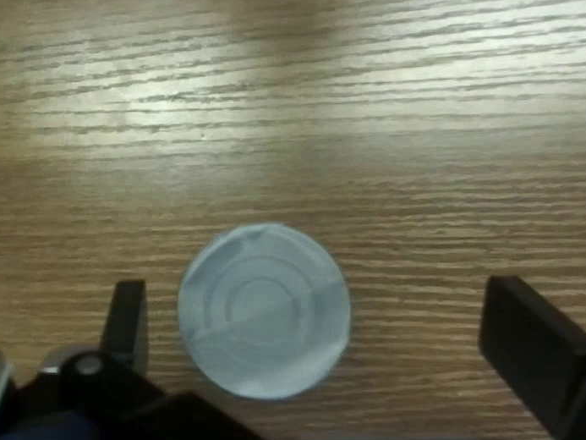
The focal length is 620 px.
What is the true 3D distance from the surface at (215, 28) to the surface at (105, 364) (millimetres)?
Somewhere around 156 millimeters.

What is the true 3D distance from the surface at (267, 81) to the surface at (404, 265) (millimetres)?
Somewhere around 82 millimeters.

What is the true 3D distance from the surface at (418, 63) to the surface at (365, 207) (millimetres)?
Somewhere around 54 millimeters.

What's the depth of the surface at (518, 175) in this frame (millimetres)?
It's about 226 millimeters away.

Depth to the surface at (404, 265), please. Give it in millimetres.
Looks like 224 millimeters.

